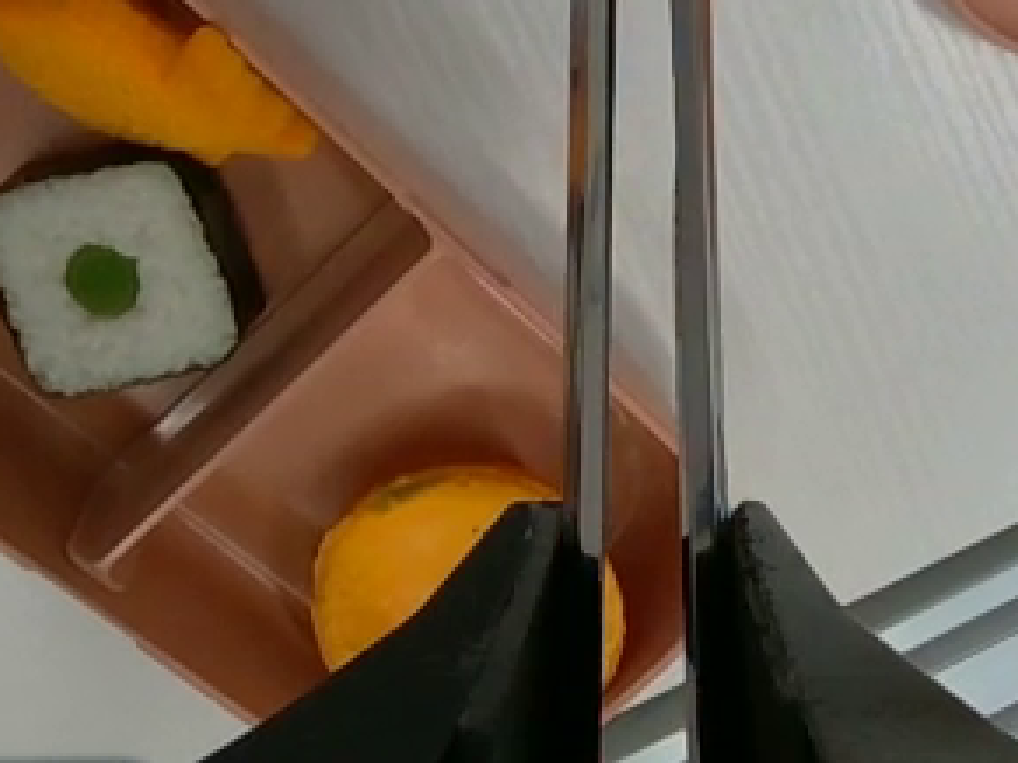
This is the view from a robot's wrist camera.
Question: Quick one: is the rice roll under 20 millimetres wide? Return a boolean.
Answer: False

